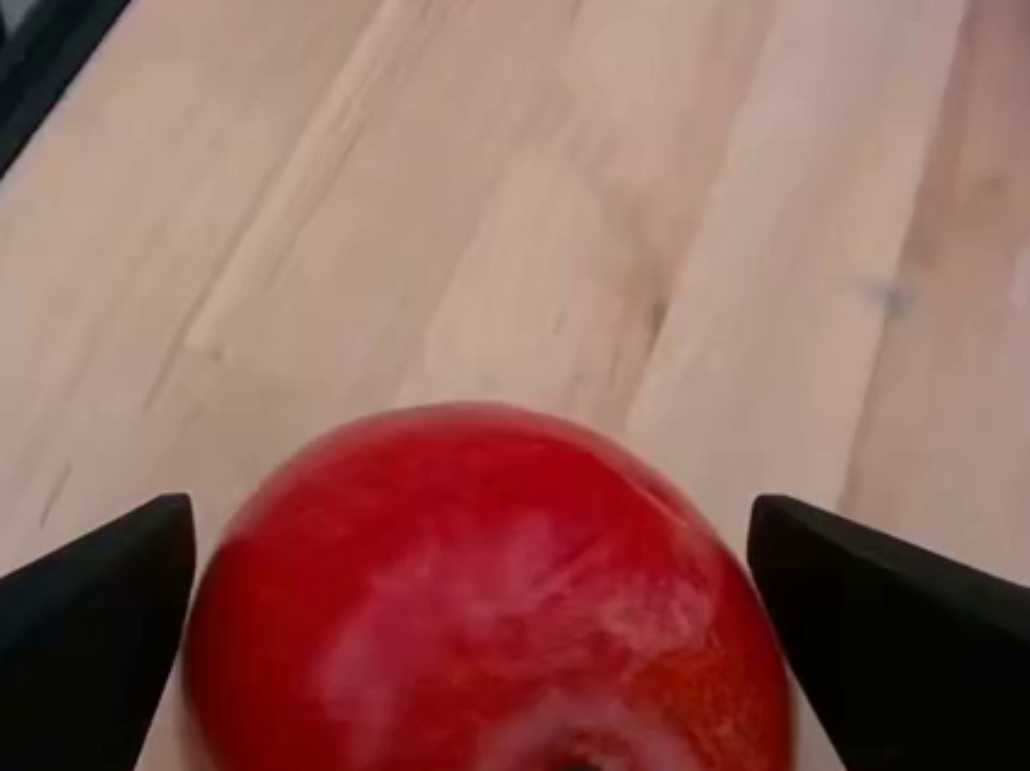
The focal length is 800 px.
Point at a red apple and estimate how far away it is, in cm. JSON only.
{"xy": [489, 616], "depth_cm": 7.2}
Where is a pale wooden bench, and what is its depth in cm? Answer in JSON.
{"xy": [611, 164], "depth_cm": 18.0}
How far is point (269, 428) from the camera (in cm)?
15.8
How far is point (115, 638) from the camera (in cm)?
8.2
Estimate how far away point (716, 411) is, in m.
0.162
